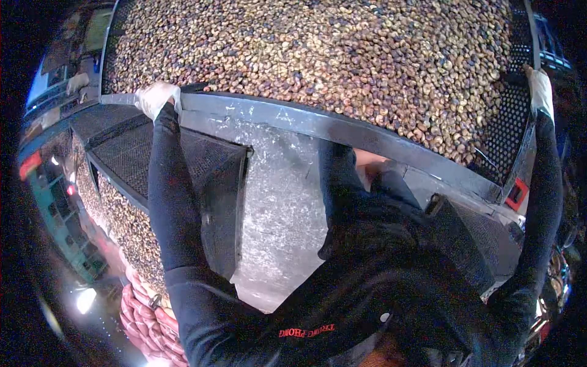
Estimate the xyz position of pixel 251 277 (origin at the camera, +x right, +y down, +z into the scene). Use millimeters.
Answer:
(-758, 1387, 2302)

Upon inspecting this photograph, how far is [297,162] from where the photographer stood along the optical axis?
138.1 centimetres

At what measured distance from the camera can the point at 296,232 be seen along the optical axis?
1718 millimetres

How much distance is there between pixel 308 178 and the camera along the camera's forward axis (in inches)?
56.52

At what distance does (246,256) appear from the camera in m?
2.024

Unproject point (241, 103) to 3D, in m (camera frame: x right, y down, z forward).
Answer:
(-0.115, -0.136, 0.307)

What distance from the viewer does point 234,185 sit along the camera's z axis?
1.234m

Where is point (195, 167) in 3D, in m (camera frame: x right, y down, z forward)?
(-0.595, -0.059, 0.894)

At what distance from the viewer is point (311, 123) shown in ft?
0.982

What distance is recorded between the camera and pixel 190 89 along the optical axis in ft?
1.875

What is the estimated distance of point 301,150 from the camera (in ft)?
4.315

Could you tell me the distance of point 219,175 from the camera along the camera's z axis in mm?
1028
